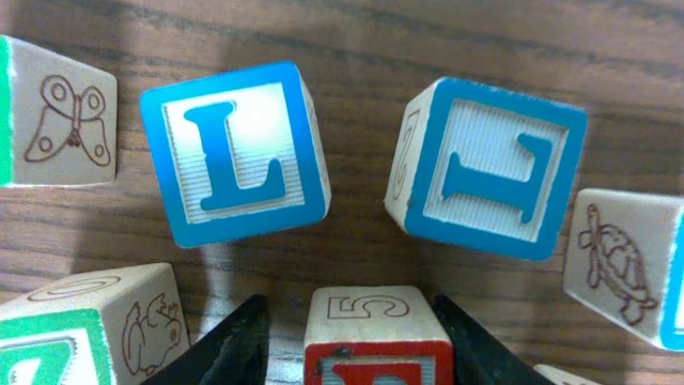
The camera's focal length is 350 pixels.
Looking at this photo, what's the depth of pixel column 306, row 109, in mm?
64
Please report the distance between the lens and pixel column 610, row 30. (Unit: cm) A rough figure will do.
9
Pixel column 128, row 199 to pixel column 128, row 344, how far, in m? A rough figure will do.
0.04
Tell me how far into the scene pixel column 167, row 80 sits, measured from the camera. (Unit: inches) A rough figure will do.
4
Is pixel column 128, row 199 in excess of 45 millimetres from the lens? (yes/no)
Yes.
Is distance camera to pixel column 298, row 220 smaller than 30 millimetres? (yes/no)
No.
